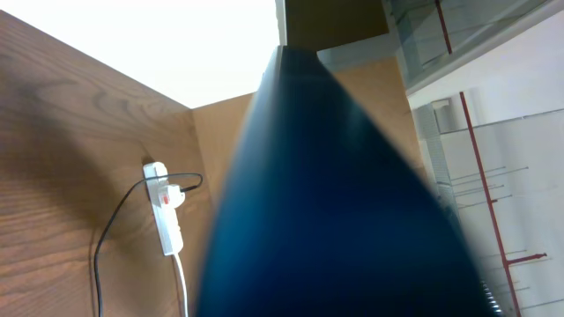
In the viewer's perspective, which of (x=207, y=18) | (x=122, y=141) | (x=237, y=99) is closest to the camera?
(x=207, y=18)

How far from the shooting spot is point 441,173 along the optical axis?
3.229m

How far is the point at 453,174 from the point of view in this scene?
10.241 feet

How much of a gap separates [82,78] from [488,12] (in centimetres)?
326.7

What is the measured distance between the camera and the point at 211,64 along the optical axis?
2.391 feet

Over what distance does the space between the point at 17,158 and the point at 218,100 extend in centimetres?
75.7

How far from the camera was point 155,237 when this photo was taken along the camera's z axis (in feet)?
1.994

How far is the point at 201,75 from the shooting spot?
2.541 feet

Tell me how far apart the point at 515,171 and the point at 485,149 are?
15.10 inches

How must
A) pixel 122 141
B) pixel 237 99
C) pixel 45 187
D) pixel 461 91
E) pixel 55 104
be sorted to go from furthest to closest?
pixel 461 91 → pixel 237 99 → pixel 122 141 → pixel 55 104 → pixel 45 187

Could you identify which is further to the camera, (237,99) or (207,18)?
(237,99)

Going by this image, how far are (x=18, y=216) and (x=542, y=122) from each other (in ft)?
13.164

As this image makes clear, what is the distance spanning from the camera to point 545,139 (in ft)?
9.695

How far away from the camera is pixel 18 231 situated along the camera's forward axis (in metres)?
0.321

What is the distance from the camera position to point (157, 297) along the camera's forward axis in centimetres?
55.9

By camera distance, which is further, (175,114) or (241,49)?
(175,114)

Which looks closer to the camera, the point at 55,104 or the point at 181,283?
the point at 55,104

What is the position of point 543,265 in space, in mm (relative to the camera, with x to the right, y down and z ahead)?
(2737, 1128, 2996)

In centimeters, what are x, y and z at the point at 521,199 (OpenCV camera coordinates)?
(252.1, 43.3, 301.2)

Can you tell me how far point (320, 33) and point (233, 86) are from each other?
384 millimetres

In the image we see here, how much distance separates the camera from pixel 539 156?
2.970 m

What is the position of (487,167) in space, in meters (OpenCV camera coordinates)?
(2.183, 0.096, 3.041)

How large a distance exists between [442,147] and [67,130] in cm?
341.4
